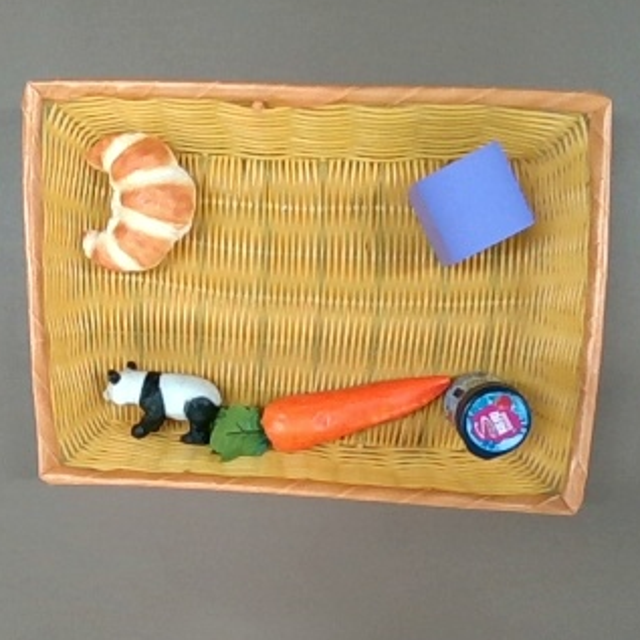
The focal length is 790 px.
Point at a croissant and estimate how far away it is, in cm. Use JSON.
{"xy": [152, 202], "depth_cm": 55.3}
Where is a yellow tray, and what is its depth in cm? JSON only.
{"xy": [303, 283], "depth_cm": 60.3}
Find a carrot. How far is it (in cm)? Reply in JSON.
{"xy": [299, 420], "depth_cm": 59.0}
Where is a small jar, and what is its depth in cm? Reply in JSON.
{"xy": [487, 410], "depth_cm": 52.2}
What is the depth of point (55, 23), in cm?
58.6
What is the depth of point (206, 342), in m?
0.617
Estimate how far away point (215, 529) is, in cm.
64.3
